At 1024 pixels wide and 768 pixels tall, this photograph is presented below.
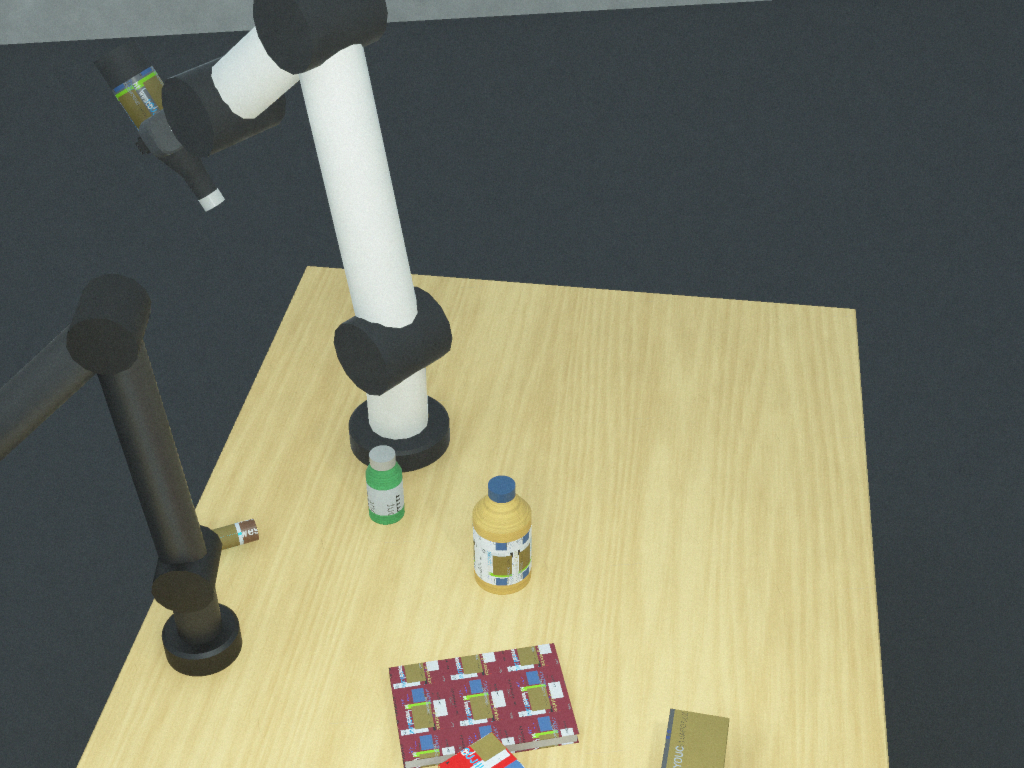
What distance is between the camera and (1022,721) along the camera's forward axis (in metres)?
2.205

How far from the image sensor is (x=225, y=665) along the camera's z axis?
59.26 inches

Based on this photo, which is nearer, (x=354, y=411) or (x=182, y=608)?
(x=182, y=608)

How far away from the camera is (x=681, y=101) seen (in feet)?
12.483

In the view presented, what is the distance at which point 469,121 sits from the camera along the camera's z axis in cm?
372.3

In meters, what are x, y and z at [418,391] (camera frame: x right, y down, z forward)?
(-0.113, 0.009, 1.719)

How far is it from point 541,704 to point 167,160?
0.867 meters

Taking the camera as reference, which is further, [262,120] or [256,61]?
[262,120]

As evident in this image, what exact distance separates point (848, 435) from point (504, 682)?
0.594 m

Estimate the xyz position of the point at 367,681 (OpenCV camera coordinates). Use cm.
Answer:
(-15.2, 31.2, 149.8)

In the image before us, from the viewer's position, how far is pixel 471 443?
70.66 inches

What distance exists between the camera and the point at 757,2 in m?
4.299

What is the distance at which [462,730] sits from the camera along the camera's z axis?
1.430 meters

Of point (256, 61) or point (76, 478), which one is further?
point (76, 478)

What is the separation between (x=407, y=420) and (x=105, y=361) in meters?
0.541

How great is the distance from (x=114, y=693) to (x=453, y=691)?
35.5 cm

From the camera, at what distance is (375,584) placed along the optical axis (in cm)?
160.7
